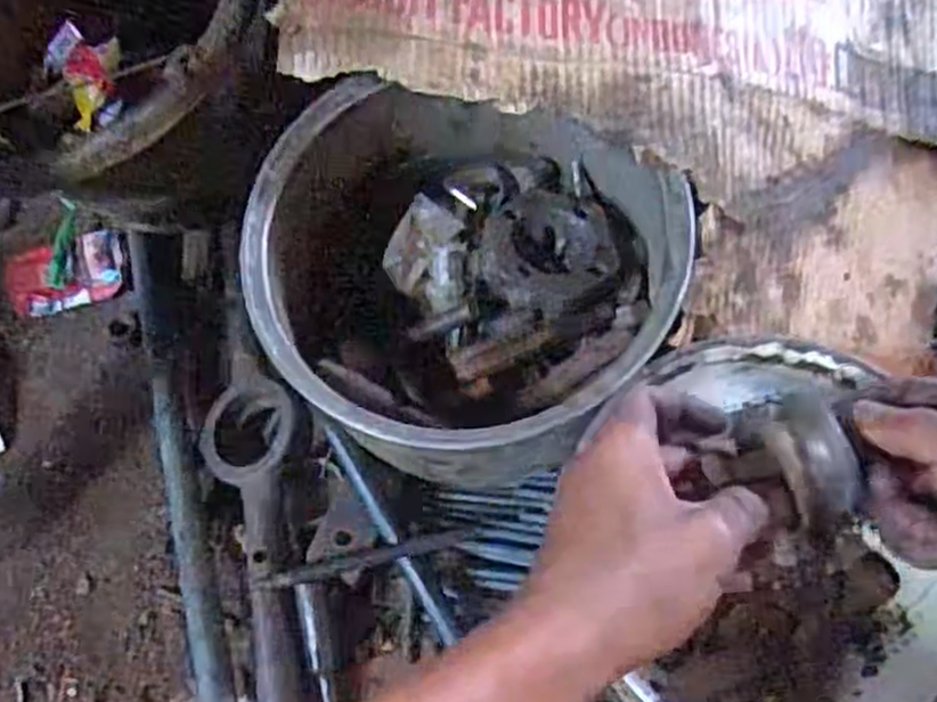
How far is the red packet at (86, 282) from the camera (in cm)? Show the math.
Edge pixels: (5, 291), (126, 257)
True size ≈ 9.6 cm
Size in the image = √((126 − 5)² + (291 − 257)²) = 126 px
Focal length ≈ 830 px
Depth = focal length × true size / size in the image = 830 × 9.6 / 126 = 63.2 cm
